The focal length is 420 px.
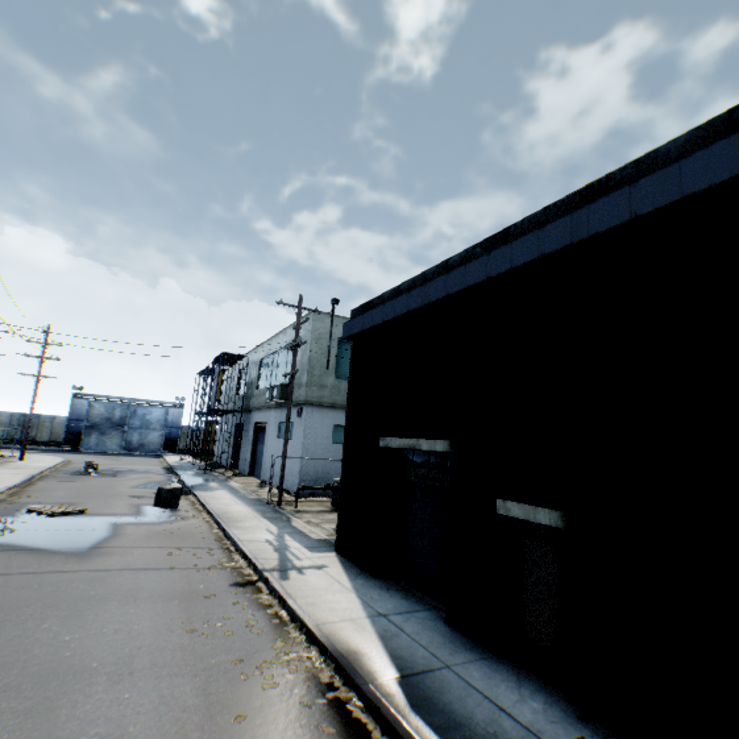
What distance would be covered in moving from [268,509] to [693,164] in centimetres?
1765

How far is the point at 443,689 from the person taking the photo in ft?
18.5

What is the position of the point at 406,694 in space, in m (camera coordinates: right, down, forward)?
(0.46, 4.15, 5.43)

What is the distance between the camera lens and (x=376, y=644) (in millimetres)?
6693

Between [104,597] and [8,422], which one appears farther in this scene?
[8,422]

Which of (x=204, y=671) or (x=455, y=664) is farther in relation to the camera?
(x=455, y=664)

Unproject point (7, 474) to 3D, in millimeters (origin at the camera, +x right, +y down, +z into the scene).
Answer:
(-19118, 5554, 21592)

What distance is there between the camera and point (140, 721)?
15.6 feet

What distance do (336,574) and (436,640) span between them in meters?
3.51

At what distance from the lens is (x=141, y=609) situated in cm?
764

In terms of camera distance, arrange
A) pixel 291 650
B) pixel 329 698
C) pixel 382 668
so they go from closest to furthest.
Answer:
1. pixel 329 698
2. pixel 382 668
3. pixel 291 650

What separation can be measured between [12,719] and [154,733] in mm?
1599

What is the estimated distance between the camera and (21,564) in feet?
30.7

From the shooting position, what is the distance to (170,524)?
1441 cm

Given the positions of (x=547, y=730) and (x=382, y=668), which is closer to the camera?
(x=547, y=730)

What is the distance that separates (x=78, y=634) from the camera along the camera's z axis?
21.5ft

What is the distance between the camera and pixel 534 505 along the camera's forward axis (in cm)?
650

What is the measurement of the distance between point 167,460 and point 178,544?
30916 mm

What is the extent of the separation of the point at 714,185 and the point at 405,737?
6.25 metres

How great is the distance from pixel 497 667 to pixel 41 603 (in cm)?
792

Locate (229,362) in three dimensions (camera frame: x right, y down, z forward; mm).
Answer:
(-11704, -546, 34734)

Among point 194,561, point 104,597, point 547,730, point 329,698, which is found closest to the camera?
point 547,730

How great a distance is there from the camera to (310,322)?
23144 millimetres
